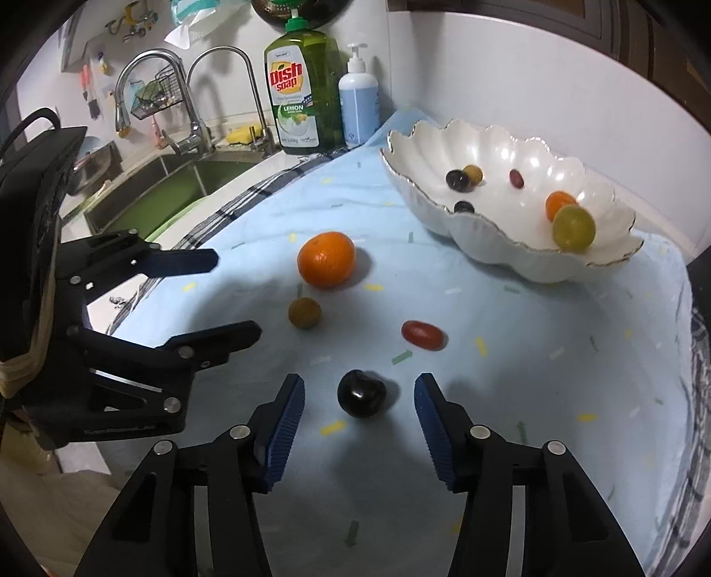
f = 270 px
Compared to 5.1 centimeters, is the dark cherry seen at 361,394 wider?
no
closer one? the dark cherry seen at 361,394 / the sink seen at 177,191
The closer one is the dark cherry.
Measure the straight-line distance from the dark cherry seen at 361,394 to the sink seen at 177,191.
About 73.9 centimeters, straight-line.
